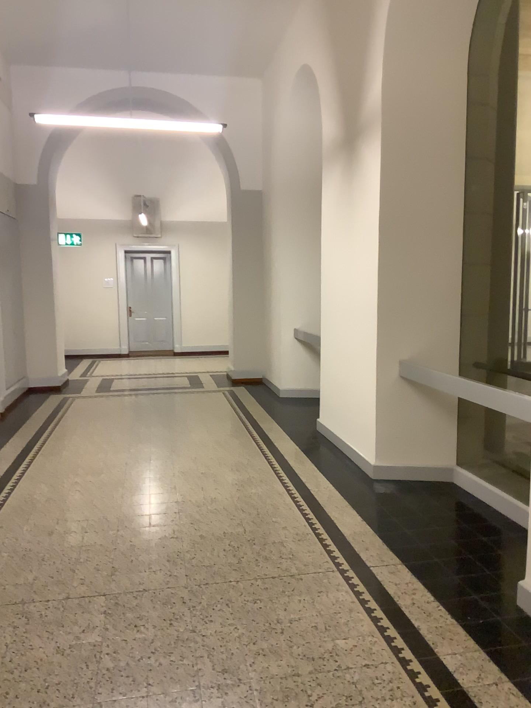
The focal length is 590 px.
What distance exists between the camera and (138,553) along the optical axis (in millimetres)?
3398

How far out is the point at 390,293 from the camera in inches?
180

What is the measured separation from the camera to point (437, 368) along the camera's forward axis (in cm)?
450

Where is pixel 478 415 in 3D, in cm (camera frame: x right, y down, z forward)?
(176, 56, 482)

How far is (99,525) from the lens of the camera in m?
3.79

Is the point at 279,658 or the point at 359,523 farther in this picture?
the point at 359,523

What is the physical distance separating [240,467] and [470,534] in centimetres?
198

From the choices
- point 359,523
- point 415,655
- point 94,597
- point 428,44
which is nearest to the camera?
point 415,655

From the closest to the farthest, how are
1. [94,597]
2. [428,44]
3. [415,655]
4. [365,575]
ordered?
[415,655] < [94,597] < [365,575] < [428,44]

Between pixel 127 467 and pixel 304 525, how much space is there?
181 centimetres

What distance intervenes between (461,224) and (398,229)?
51 centimetres

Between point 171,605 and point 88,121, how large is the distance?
3.83 m

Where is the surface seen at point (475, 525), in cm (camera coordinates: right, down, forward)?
(135, 115, 375)

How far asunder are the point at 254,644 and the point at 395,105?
3777mm

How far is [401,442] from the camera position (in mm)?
4707

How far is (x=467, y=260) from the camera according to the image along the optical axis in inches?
182

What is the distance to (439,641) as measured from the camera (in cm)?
254

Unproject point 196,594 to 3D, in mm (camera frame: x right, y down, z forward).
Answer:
(-341, 1245, 2941)

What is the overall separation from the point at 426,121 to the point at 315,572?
3269 millimetres

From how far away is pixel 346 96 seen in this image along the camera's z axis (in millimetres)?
4980

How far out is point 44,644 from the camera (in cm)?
256

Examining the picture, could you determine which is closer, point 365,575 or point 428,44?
point 365,575
